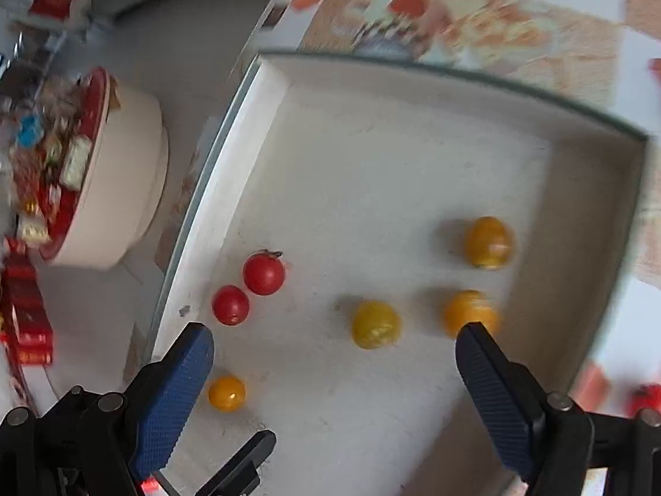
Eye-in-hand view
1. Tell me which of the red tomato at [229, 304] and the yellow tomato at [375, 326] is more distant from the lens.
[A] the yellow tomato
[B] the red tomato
[B]
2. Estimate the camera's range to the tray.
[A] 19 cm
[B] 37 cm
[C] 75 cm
[A]
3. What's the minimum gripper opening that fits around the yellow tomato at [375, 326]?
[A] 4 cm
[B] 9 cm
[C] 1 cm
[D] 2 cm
[D]
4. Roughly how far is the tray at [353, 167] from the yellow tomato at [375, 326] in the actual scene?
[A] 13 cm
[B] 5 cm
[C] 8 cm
[C]
